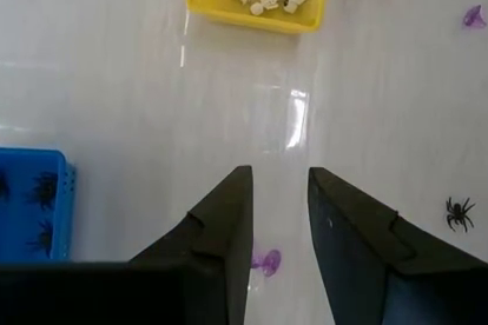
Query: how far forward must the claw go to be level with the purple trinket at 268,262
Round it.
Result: Estimated 19 centimetres.
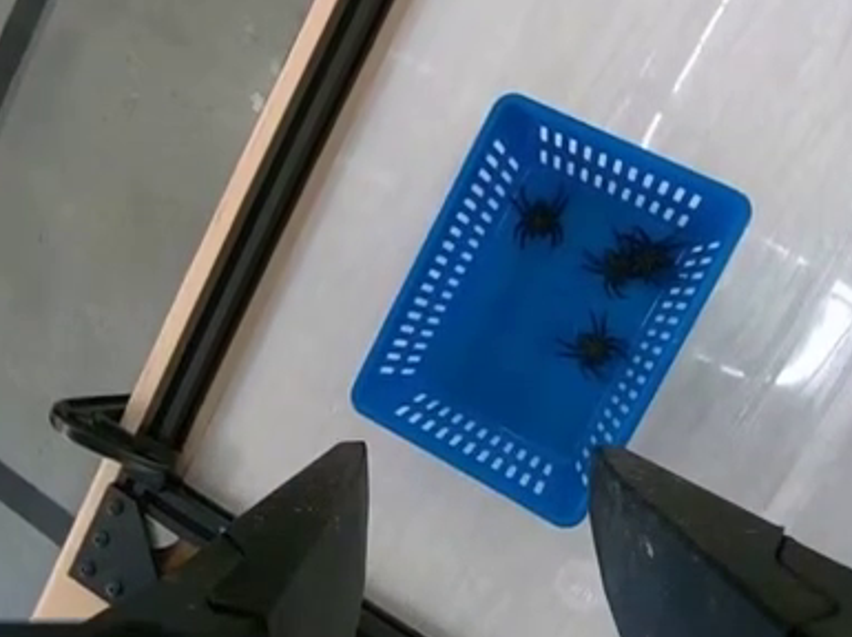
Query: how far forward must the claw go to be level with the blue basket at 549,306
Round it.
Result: Estimated 24 centimetres.
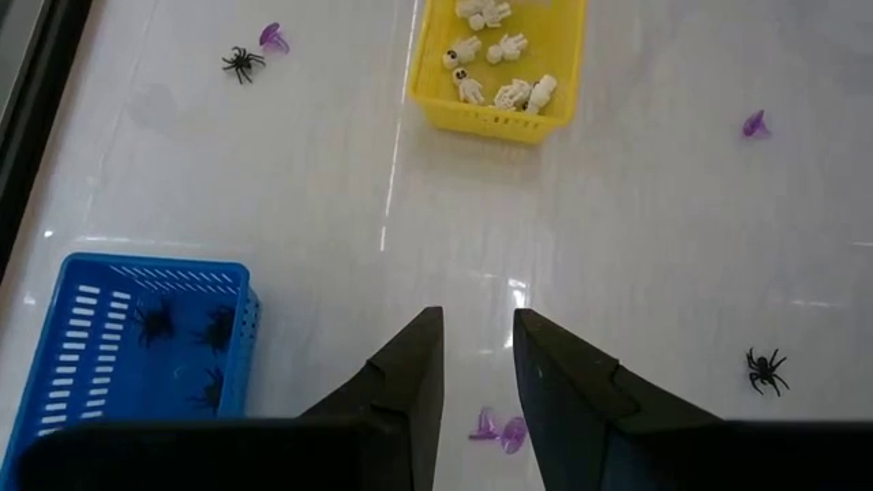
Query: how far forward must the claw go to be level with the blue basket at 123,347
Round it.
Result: Estimated 16 centimetres.
